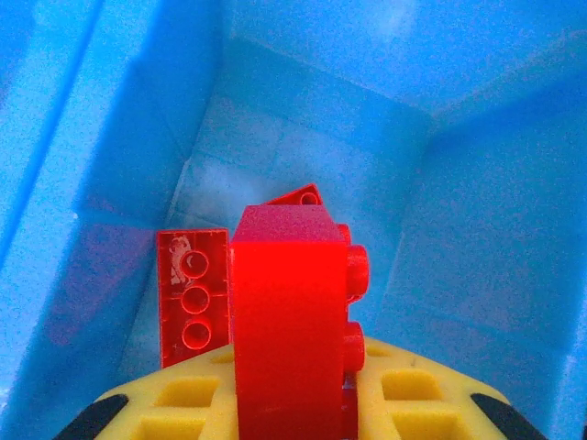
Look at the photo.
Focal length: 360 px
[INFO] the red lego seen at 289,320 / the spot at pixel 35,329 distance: 2.2 inches
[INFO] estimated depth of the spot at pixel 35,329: 2.9 inches
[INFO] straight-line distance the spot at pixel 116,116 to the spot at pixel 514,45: 5.9 inches
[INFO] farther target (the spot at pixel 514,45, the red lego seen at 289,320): The spot at pixel 514,45
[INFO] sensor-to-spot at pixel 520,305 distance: 4.8 inches
